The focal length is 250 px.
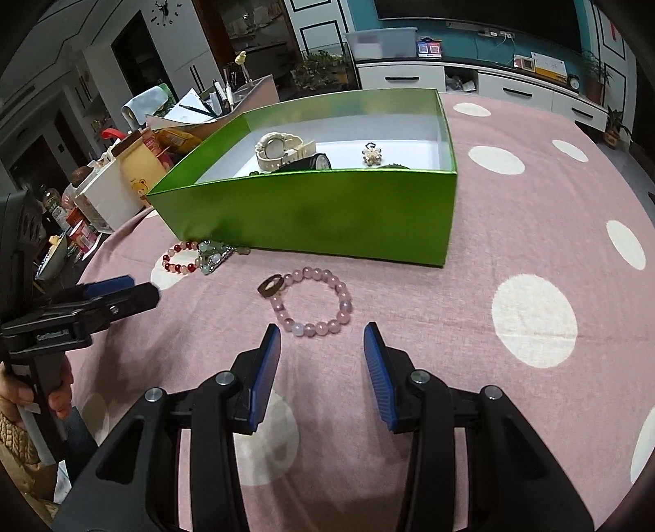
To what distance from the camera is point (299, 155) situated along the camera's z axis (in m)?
0.290

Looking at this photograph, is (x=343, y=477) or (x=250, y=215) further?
(x=250, y=215)

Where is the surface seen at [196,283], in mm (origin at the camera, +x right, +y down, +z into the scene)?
(-117, 16, 210)

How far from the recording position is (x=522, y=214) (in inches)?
6.65

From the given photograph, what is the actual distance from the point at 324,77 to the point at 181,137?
1.678m

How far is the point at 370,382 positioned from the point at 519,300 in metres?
0.111

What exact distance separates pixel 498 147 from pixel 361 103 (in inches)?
7.29

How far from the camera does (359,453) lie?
10.3 centimetres

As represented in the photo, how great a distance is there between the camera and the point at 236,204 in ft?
0.567

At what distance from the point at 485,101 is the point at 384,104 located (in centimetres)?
30.5

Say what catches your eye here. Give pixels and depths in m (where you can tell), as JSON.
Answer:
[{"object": "green box", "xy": [328, 213], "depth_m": 0.151}, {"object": "pink bracelet", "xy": [313, 302]}, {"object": "pink spotted cloth", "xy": [512, 254], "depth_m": 0.150}, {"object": "cream watch", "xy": [281, 149]}, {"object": "small brooch", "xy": [371, 154], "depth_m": 0.249}]

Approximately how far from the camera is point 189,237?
246 mm

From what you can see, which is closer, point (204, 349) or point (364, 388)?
point (364, 388)

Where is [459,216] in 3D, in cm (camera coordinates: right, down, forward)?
(11.3, -4.1, 18.5)

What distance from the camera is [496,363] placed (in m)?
0.111

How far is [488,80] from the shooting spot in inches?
40.86

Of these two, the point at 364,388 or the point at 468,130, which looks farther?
the point at 468,130

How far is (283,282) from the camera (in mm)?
182
